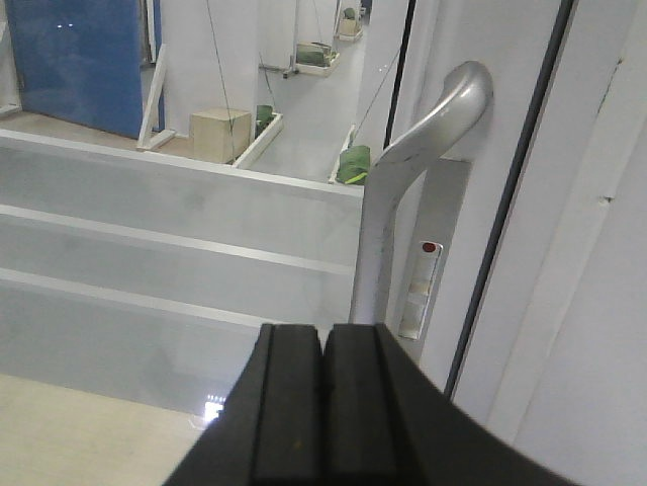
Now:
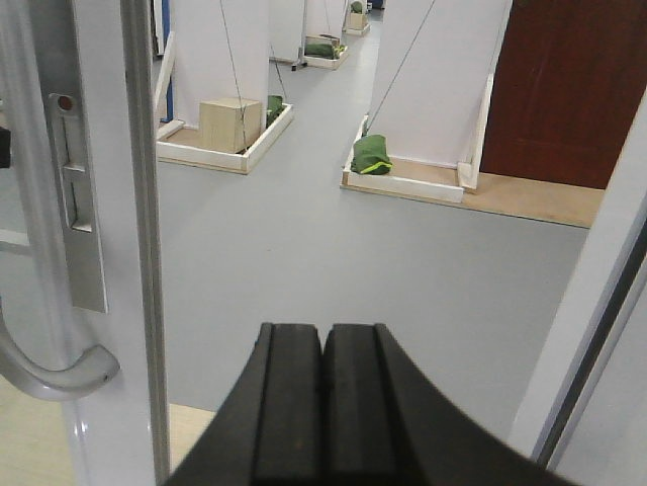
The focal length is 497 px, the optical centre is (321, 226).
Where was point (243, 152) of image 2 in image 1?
[231, 162]
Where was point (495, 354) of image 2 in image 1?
hidden
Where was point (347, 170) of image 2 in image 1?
[332, 180]
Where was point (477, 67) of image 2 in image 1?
hidden
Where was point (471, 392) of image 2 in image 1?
hidden
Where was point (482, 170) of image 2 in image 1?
hidden
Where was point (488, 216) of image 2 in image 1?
hidden
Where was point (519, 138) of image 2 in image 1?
hidden
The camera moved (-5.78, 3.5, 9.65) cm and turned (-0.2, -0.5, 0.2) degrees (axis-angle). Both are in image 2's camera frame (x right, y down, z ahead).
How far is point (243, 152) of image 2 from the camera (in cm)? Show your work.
Match in image 1: (231, 162)
Lens distortion: small
With the camera's turn undone = (231, 162) rotated by (0.2, 0.5, -0.2) degrees = (235, 161)
Shift in y = 161 - 152 = 9 px, too small to triangulate
Depth ~ 286.4 cm
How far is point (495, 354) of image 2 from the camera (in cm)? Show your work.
Match in image 1: hidden, so can't triangulate
Depth ~ 161.9 cm
